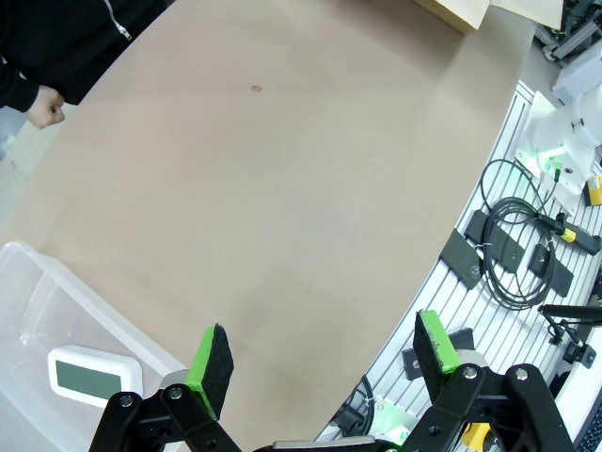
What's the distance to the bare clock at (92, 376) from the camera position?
Approx. 0.361 metres
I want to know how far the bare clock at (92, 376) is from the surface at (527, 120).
Approx. 0.986 metres
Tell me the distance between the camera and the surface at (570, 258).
Approx. 0.643 metres
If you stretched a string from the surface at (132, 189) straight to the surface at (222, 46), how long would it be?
Approx. 0.262 metres
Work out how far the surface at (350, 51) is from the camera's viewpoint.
Approx. 0.491 metres
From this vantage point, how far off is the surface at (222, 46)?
Approx. 0.476 metres
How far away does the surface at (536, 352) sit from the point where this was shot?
Approx. 0.611 metres
